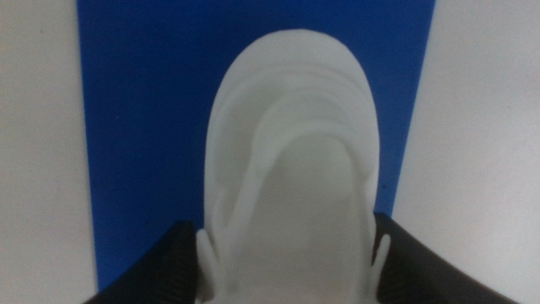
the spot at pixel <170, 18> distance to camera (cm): 10.6
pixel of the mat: <144, 118>
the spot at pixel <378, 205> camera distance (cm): 12.6
